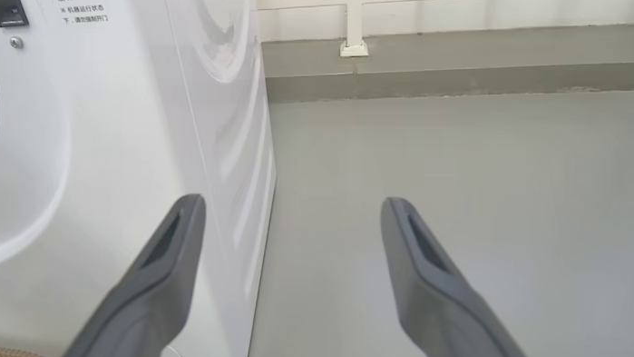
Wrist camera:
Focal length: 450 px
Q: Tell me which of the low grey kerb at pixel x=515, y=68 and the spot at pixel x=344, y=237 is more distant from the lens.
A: the low grey kerb at pixel x=515, y=68
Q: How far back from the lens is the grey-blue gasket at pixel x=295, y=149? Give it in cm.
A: This photo doesn't show any grey-blue gasket.
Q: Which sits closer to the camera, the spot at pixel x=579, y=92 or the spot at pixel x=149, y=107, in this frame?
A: the spot at pixel x=149, y=107
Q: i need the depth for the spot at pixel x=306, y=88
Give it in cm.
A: 100.4cm
